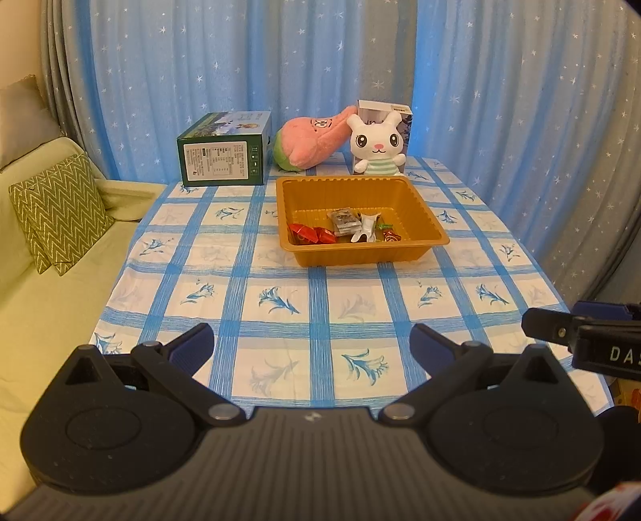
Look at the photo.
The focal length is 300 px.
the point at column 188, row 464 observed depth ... 4.1 cm
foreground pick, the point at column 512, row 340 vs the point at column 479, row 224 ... The point at column 512, row 340
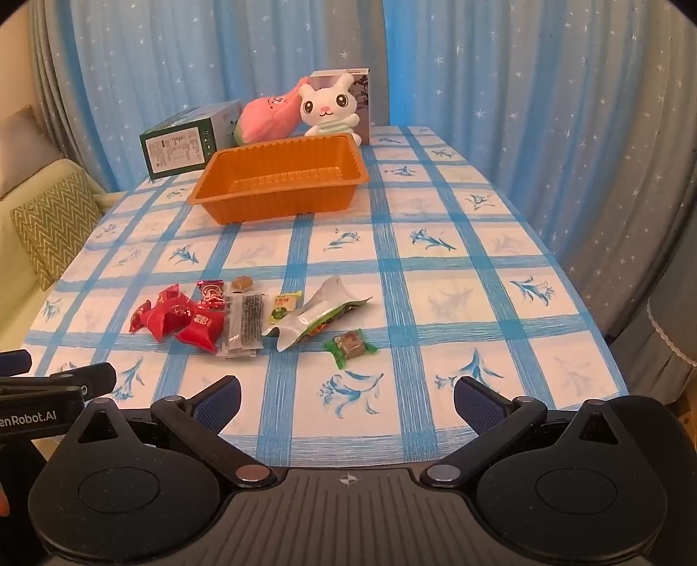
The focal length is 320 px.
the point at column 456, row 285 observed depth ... 36.2 cm
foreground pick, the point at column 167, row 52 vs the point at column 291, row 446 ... The point at column 291, row 446
